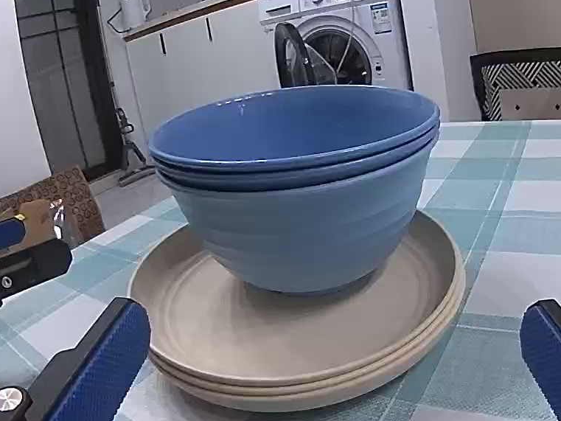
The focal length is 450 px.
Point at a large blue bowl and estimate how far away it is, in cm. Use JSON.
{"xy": [320, 238], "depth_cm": 21.0}
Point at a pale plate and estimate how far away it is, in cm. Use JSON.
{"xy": [217, 328], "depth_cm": 24.2}
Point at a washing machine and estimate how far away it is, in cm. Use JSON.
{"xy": [352, 25], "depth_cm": 162.5}
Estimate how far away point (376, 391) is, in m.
0.203
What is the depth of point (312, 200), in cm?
19.4
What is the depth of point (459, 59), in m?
1.749
